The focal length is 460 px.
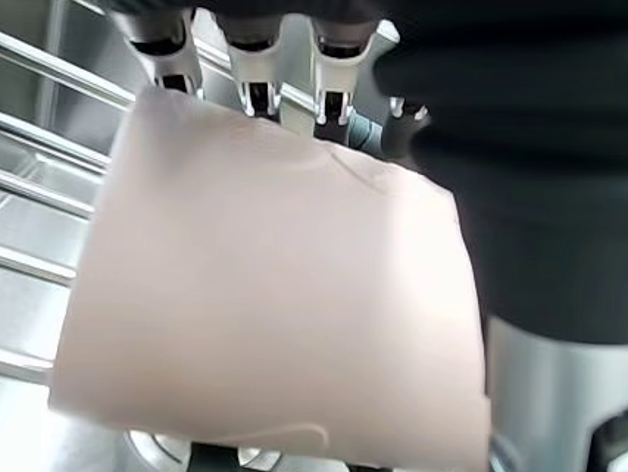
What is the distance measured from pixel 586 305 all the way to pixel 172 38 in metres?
0.12

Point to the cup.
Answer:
[266, 296]

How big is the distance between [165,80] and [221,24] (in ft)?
0.10

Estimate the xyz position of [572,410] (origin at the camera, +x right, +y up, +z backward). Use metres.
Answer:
(0.036, -0.024, -0.062)

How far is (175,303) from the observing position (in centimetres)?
10.6

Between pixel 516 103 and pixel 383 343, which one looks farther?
pixel 383 343

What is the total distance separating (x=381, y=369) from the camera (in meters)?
0.11

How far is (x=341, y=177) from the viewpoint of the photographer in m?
0.12

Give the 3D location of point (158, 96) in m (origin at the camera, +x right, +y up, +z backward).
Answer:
(-0.043, 0.039, -0.131)

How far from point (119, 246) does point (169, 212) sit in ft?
0.04

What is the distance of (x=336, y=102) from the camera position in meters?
0.15

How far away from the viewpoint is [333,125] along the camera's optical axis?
0.17m

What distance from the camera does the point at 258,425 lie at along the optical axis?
10.9 cm

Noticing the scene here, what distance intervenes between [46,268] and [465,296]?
0.12 m

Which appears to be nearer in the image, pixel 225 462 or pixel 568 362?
pixel 568 362

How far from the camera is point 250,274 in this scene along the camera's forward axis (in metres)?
0.11

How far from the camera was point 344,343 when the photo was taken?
0.11m

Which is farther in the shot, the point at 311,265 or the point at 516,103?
the point at 311,265
